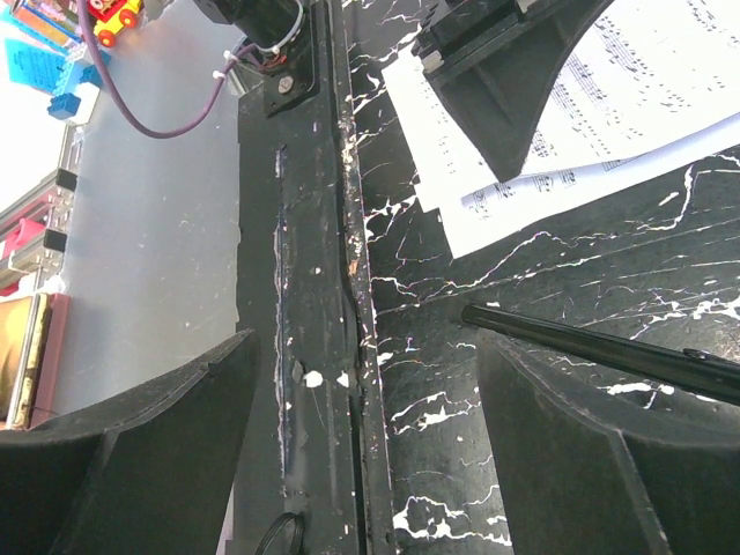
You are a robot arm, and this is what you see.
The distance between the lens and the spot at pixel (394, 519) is 29 centimeters.
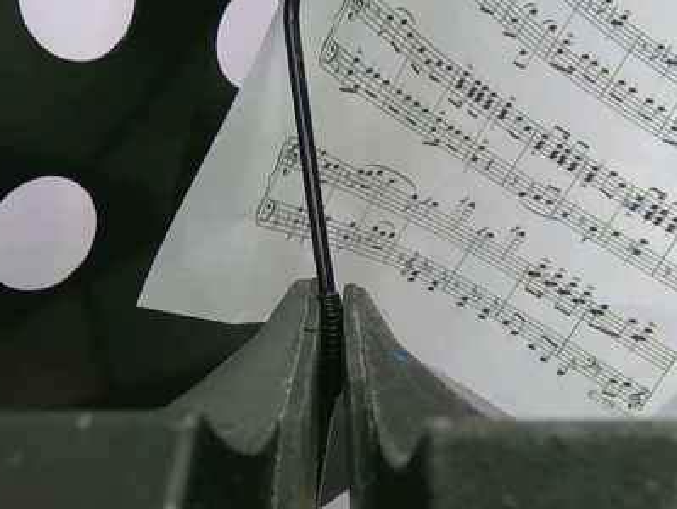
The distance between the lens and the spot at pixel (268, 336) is 11 centimeters.
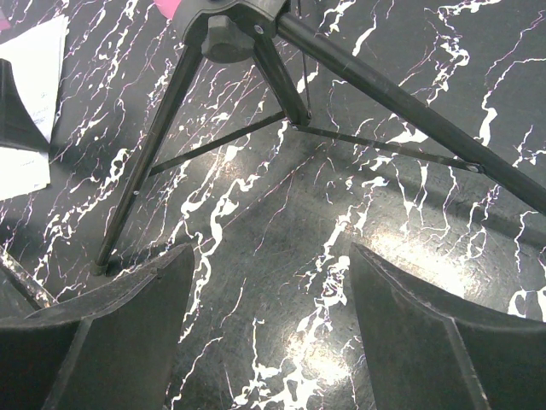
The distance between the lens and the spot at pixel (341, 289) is 29 centimeters.
